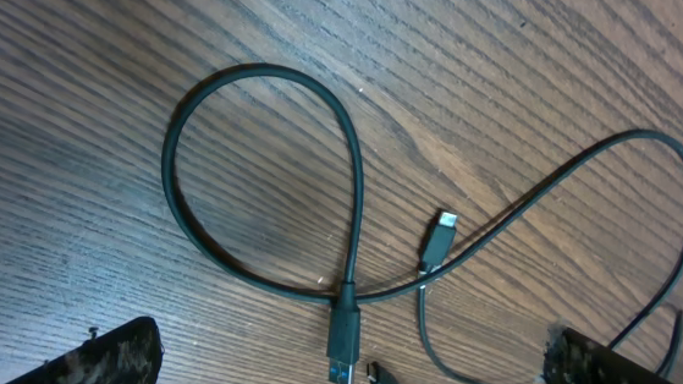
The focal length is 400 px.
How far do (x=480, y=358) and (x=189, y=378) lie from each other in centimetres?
17.5

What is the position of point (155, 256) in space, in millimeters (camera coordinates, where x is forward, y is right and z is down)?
(156, -72, 25)

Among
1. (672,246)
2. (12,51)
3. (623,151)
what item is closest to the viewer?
(12,51)

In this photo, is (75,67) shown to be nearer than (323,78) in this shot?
Yes

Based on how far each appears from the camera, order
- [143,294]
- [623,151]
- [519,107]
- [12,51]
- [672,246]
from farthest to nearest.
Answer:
[672,246] > [623,151] > [519,107] > [143,294] > [12,51]

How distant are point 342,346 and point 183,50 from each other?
0.476ft

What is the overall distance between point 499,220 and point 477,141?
1.97 inches

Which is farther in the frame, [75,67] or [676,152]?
[676,152]

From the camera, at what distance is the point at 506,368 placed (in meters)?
0.263

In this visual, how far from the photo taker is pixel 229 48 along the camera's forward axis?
0.446ft

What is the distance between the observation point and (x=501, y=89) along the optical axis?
0.176m

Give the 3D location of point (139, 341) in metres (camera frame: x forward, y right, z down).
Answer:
(0.086, -0.044, 0.032)

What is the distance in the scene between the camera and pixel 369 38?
0.488 feet

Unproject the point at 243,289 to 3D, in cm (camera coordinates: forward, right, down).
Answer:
(17.5, -4.3, 4.3)

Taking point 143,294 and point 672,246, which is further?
point 672,246

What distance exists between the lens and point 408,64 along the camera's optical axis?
0.157m

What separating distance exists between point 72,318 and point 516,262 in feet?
0.711

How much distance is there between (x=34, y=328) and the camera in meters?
0.153

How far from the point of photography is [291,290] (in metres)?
0.182

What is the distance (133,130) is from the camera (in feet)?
0.449

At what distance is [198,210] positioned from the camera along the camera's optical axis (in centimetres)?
15.5

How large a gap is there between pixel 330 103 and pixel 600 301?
0.808 feet

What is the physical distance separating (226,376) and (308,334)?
4.3 cm
